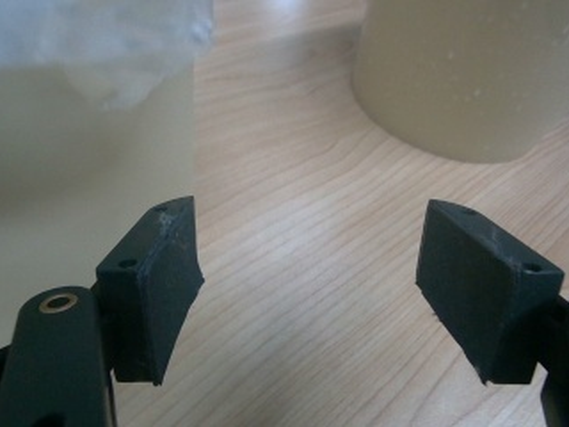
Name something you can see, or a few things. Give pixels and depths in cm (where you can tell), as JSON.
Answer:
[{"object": "strainer pot", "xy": [484, 72], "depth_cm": 19.5}, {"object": "square cream tub", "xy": [31, 178]}]

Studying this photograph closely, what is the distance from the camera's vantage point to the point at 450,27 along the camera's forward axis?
18.9cm

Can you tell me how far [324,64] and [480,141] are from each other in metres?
0.130

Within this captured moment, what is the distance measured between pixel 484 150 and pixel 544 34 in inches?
2.73

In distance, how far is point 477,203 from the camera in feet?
0.706

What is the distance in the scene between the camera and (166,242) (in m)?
0.081

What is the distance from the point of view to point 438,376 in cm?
14.8

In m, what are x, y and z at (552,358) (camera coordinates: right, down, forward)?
(0.047, 0.025, 0.068)

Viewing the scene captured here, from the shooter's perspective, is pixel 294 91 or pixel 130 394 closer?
pixel 130 394

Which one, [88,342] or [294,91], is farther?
[294,91]

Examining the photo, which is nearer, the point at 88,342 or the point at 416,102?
the point at 88,342

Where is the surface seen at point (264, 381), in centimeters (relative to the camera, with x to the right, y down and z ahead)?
(-0.7, 6.0, 13.8)

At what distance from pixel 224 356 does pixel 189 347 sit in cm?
1.4

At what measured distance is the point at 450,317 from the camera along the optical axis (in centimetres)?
8.8

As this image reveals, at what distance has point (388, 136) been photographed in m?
0.245

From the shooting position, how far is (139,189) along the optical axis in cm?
12.1

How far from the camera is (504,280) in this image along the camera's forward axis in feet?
0.235
